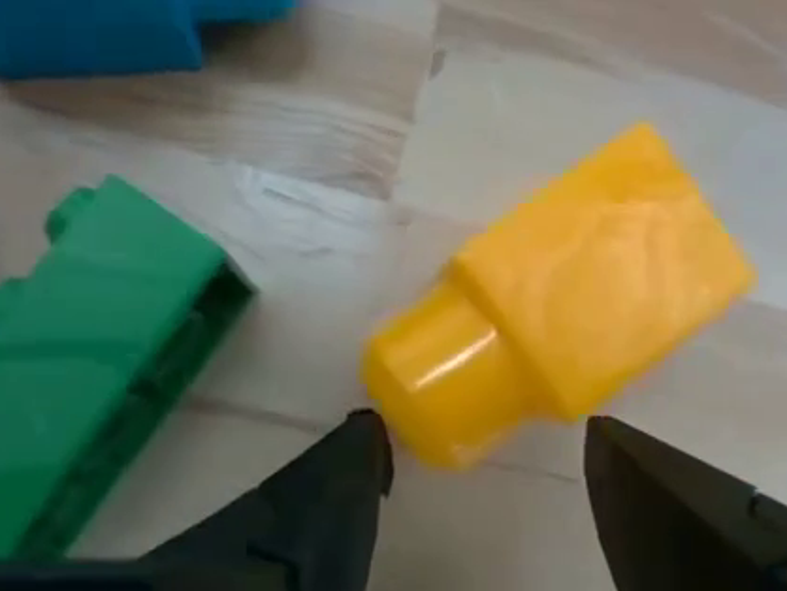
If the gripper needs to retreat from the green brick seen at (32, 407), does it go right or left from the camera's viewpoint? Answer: right
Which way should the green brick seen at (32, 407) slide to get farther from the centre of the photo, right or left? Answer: left
